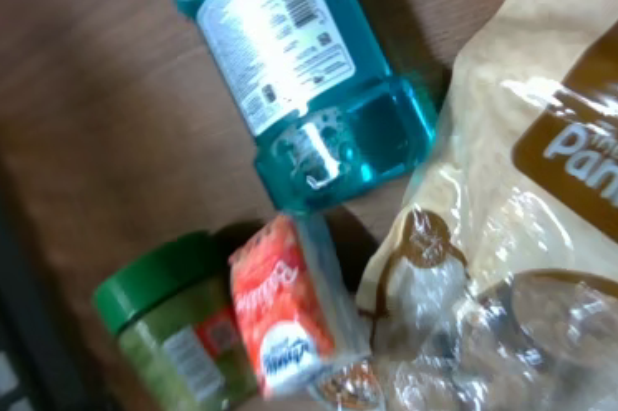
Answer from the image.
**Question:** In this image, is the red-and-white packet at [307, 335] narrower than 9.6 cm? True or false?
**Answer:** True.

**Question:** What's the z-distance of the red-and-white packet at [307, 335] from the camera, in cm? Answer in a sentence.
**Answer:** Relative to the camera, the red-and-white packet at [307, 335] sits at a depth of 22 cm.

